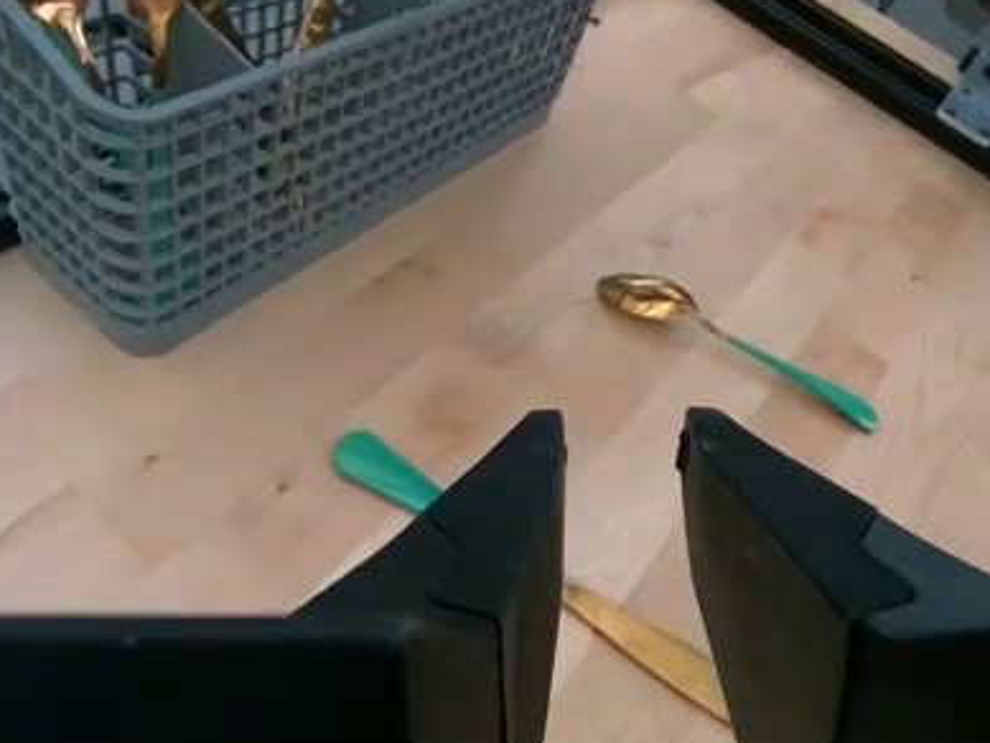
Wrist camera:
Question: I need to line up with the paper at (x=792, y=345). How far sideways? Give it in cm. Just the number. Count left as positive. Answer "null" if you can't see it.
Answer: null

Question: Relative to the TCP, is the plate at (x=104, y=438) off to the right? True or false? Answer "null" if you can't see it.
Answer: null

Question: Find a spoon. Give the pixel, then the depth in cm. Answer "null" if you can't see it.
Answer: (x=713, y=334), 45.3 centimetres

